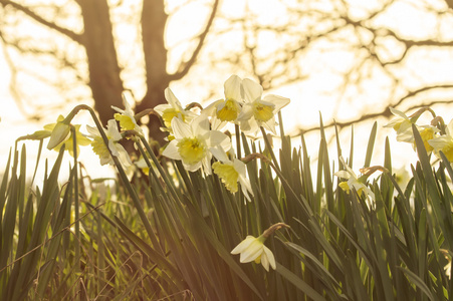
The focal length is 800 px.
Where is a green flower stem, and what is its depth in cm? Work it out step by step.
Position in the image: (76, 204)
Endpoints: (73, 126), (77, 274)
Span in the image = sqrt((77 - 73)^2 + (274 - 126)^2) = 148 px
Physical span ≈ 24.4 cm
Distance = focal length * physical span / span in the image = 800 * 24.4 / 148 = 131.9 cm
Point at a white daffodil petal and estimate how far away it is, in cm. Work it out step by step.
Position in the image: (276, 101)
Endpoints: (263, 97), (287, 104)
Span in the image = sqrt((287 - 263)^2 + (104 - 97)^2) = 25 px
Physical span ≈ 3.6 cm
Distance = focal length * physical span / span in the image = 800 * 3.6 / 25 = 115.2 cm
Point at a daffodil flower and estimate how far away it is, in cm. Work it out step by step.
Position in the image: (195, 143)
Endpoints: (167, 145), (230, 143)
Span in the image = sqrt((230 - 167)^2 + (145 - 143)^2) = 63 px
Physical span ≈ 8.8 cm
Distance = focal length * physical span / span in the image = 800 * 8.8 / 63 = 111.7 cm
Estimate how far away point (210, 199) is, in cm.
118.2
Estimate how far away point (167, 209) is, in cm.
115.5
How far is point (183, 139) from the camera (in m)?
1.110
